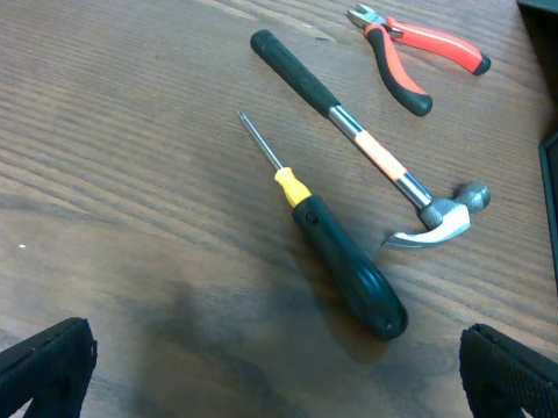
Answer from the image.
tool tip to the red-handled pliers, in tool frame
Use centimeters. A rough figure will do. Write numbers in words.
Eight centimetres right, then seven centimetres up, then twenty-three centimetres forward.
In this picture, the yellow-handled screwdriver is left of the gripper or right?
Right.
Moving forward 5 centimetres along where it's aimed, does the hand stay short of the yellow-handled screwdriver?
Yes.
